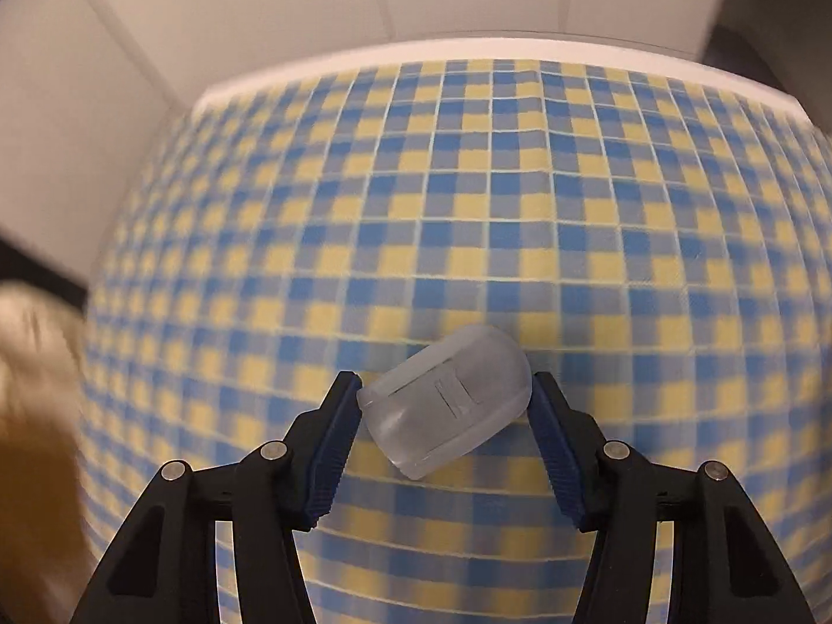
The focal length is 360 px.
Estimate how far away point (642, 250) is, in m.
0.139
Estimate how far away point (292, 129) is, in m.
0.195
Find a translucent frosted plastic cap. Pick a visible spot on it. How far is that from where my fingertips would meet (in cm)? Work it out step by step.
Where the fingertips would meet: at (441, 384), depth ≈ 13.1 cm
Translucent frosted plastic cap: at (445, 412), depth ≈ 11.2 cm
Ahead = object depth − fingertip depth = 11.2 − 13.1 = -1.9 cm
Right of the fingertips ≈ 0.1 cm
Down from the fingertips ≈ 0.5 cm
Straight-line distance = √(ahead² + right² + down²) = √((-1.9)² + 0.1² + 0.5²) = 2.0 cm
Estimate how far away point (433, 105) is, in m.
0.184
